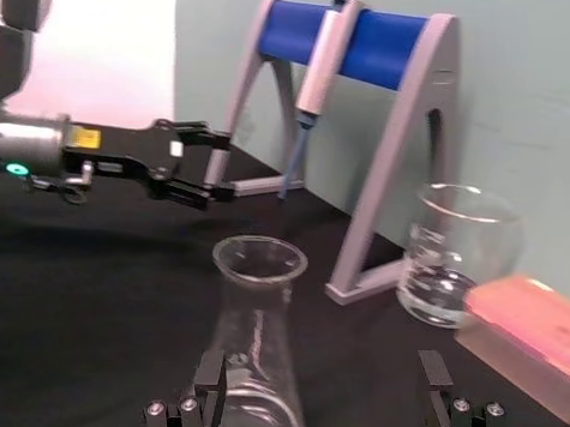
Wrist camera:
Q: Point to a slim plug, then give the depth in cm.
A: This photo doesn't show any slim plug.
Q: Give a pixel on the flask, and its distance along the optical axis in cm.
A: [256, 347], 22.9 centimetres
